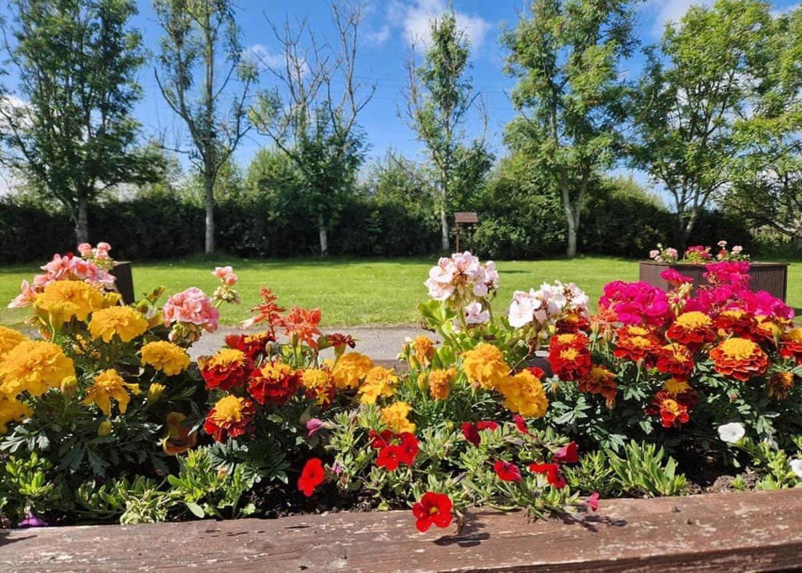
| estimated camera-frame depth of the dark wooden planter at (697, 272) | 454 centimeters |
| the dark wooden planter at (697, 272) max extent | 126 centimeters |
